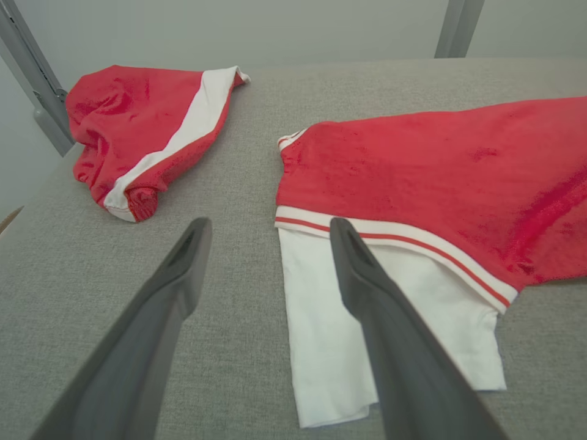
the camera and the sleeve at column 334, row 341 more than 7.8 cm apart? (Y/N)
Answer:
Y.
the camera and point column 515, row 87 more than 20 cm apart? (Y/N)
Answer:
Y.
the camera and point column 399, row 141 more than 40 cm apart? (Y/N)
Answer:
N.
